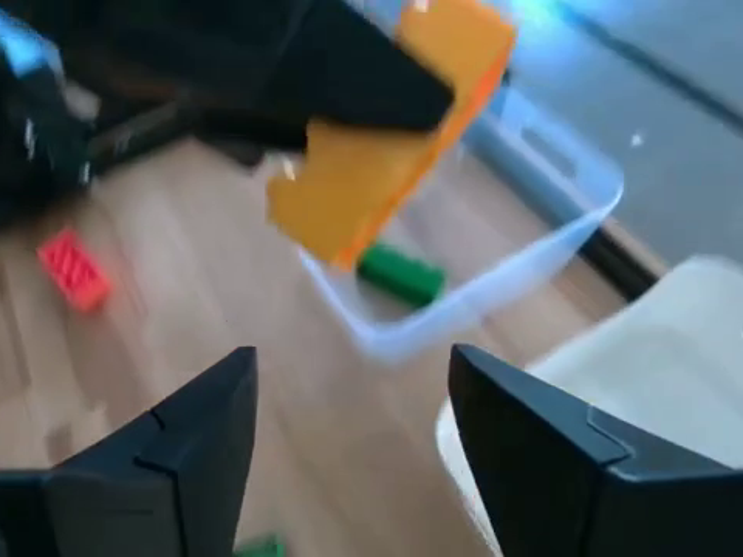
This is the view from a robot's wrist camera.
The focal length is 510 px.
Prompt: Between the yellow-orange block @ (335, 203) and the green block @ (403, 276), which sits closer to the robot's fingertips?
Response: The yellow-orange block

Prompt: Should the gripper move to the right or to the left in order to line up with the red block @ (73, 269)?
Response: Left

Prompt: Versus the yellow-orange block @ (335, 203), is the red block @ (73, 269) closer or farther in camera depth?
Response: Farther

